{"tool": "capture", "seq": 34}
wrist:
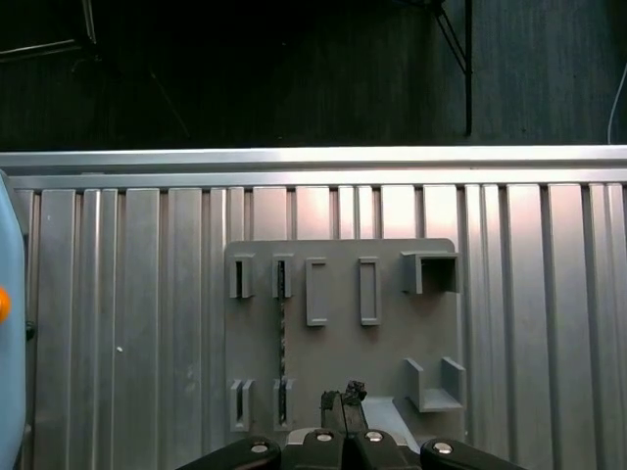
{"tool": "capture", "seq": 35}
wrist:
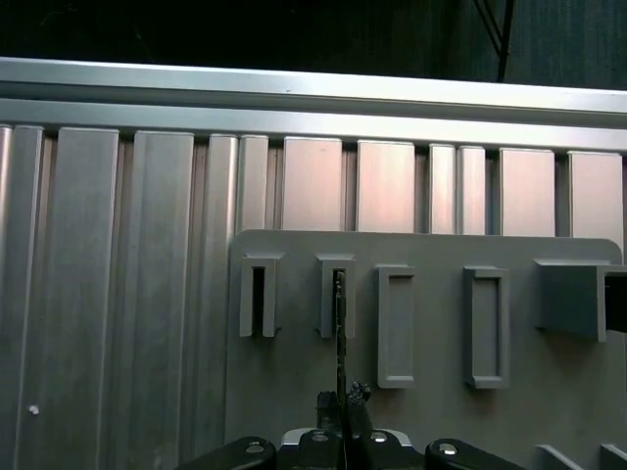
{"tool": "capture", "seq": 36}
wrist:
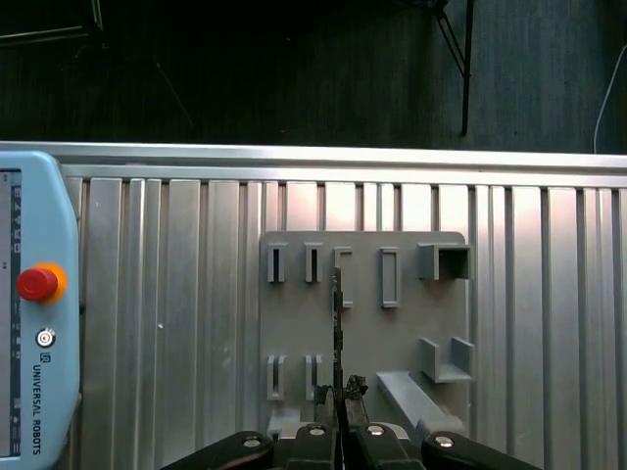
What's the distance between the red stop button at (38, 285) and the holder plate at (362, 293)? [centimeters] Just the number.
29.3
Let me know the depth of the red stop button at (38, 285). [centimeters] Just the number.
33.2
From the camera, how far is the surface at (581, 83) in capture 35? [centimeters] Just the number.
110.0
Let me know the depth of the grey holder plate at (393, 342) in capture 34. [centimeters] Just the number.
34.8
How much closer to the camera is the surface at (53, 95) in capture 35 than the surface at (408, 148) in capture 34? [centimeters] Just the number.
16.0
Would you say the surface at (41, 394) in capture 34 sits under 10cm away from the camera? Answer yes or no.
No.
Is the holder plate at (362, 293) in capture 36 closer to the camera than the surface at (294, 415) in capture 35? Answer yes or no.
No.
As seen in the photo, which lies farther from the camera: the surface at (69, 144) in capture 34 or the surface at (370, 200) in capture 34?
surface at (69, 144) in capture 34
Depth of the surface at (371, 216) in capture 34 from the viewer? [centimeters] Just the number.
36.2
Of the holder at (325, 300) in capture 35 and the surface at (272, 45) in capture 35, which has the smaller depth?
holder at (325, 300) in capture 35
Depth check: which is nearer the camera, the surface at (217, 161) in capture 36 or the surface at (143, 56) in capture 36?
surface at (217, 161) in capture 36
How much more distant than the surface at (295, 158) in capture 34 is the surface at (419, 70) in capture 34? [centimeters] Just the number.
85.5
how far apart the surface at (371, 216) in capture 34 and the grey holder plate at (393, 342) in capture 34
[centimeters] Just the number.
11.5
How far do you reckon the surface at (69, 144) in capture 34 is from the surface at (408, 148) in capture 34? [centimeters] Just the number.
119.4
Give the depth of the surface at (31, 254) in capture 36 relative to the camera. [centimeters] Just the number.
35.0
